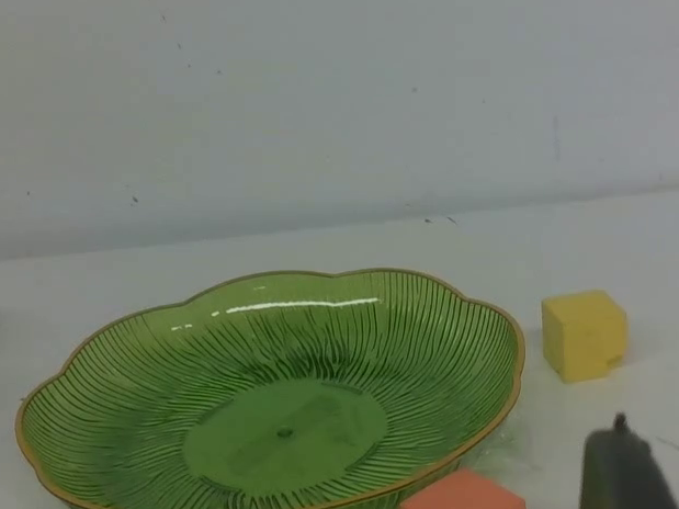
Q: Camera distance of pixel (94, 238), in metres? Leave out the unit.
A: 0.825
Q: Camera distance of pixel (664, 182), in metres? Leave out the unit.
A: 0.786
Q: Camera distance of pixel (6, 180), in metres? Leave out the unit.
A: 0.805
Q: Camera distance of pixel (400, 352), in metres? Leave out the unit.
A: 0.556
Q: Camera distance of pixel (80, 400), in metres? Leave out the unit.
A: 0.521
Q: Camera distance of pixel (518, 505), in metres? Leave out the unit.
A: 0.379
